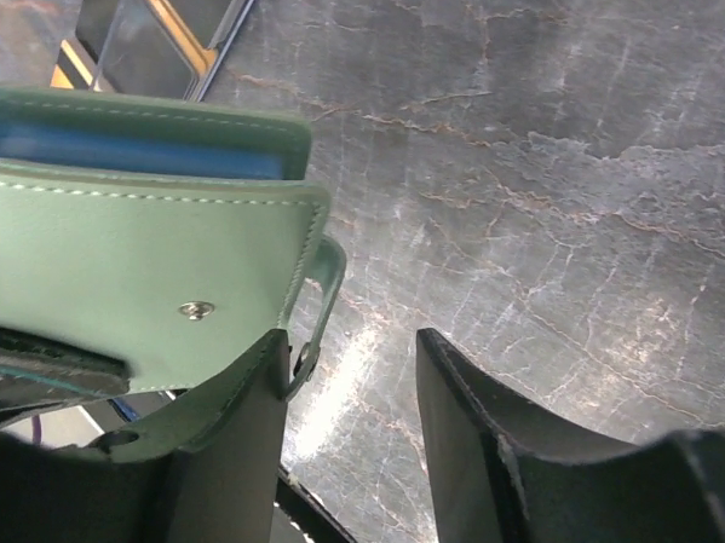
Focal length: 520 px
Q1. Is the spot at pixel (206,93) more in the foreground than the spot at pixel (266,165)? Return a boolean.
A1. False

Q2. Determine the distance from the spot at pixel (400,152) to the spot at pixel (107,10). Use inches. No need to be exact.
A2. Approximately 7 inches

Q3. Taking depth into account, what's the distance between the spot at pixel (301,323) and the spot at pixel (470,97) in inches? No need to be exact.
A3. Approximately 6 inches

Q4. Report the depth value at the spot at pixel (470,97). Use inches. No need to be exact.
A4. Approximately 7 inches

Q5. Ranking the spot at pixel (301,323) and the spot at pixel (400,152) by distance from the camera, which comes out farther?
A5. The spot at pixel (301,323)

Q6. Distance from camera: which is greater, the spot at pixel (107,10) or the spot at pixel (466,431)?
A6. The spot at pixel (107,10)

